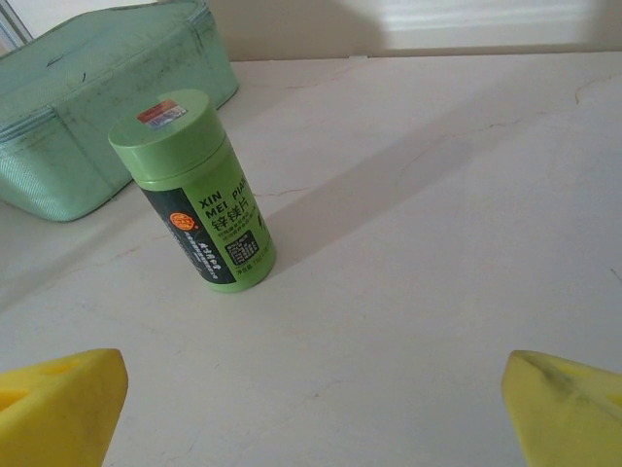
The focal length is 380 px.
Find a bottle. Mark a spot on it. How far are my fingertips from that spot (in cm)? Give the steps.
Where the fingertips would meet: pixel (314, 370), depth ≈ 9.4 cm
Bottle: pixel (173, 146), depth ≈ 16.2 cm
Forward = object depth − fingertip depth = 16.2 − 9.4 = 6.8 cm
Right of the fingertips ≈ -5.9 cm
Down from the fingertips ≈ -7.1 cm
Straight-line distance = √(forward² + right² + down²) = √(6.8² + (-5.9)² + (-7.1)²) = 11.5 cm
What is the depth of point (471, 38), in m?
0.39
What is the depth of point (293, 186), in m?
0.29
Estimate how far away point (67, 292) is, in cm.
26.5
